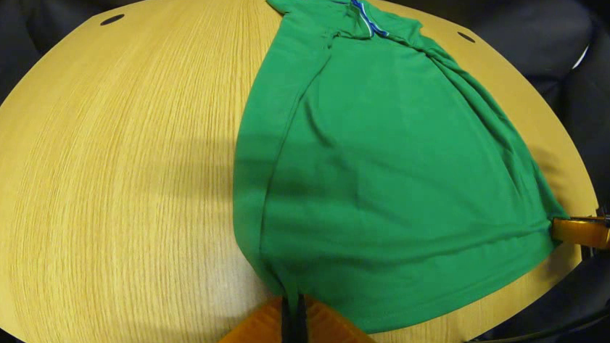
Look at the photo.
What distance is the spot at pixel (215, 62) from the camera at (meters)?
Roughly 0.192 m from the viewpoint.

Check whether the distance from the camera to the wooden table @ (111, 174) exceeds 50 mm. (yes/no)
Yes

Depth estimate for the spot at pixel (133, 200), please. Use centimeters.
12.2 cm or so.

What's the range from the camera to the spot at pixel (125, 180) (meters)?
It's about 0.126 m away.

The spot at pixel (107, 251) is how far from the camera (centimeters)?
Maybe 10.2 cm.

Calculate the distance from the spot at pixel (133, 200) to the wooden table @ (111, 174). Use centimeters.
About 3.4 cm.

